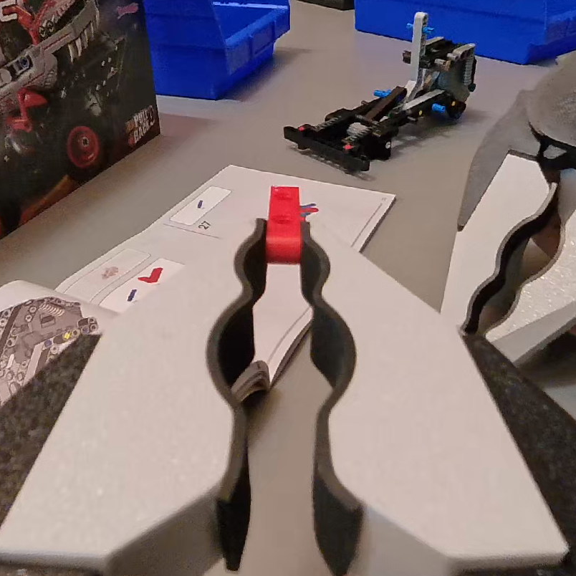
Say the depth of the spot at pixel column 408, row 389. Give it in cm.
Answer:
8.6
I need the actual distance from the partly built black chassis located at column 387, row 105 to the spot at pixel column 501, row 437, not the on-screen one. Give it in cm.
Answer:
41.8
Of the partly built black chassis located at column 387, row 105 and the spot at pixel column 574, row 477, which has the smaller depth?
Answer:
spot at pixel column 574, row 477
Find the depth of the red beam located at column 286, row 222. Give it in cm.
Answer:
13.9
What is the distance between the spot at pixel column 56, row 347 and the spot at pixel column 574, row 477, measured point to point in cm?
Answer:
20.2
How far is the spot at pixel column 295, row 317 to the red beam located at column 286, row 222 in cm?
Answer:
14.3
